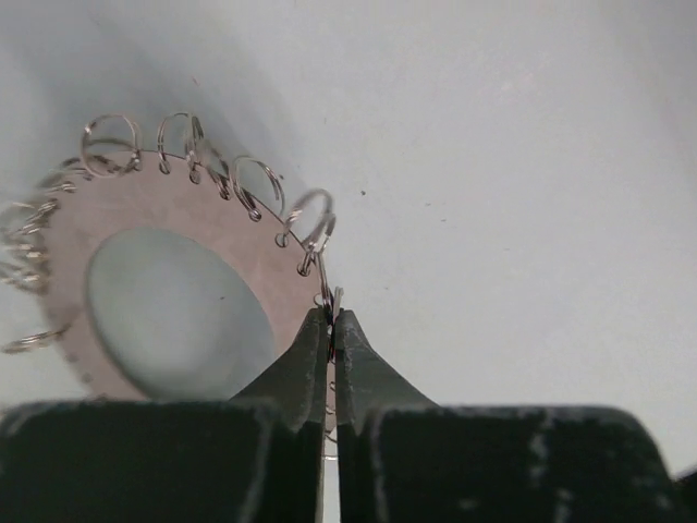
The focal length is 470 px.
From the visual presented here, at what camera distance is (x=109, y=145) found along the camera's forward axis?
181 millimetres

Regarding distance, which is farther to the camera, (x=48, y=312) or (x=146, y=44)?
(x=48, y=312)

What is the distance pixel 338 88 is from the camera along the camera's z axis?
172 millimetres

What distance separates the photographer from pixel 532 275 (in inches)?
7.41

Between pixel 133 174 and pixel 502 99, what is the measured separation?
5.50 inches

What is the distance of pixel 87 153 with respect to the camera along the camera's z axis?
0.181 meters

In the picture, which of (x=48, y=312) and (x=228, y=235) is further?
(x=48, y=312)

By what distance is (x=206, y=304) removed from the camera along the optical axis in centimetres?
19.8

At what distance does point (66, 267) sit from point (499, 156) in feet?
0.597

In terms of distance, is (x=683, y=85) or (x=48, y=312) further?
(x=48, y=312)

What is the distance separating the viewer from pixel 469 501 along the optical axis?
0.031 metres

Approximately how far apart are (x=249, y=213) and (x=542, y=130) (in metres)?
0.112

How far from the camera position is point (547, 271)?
0.188 m

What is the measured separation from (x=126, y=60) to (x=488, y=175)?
142 mm

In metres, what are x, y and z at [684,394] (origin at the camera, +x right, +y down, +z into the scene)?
(0.143, 0.057, 0.201)

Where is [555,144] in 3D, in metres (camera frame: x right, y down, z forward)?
(0.077, -0.043, 0.174)

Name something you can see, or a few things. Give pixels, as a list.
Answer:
- keyring [200, 223]

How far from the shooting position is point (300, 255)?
0.572 ft
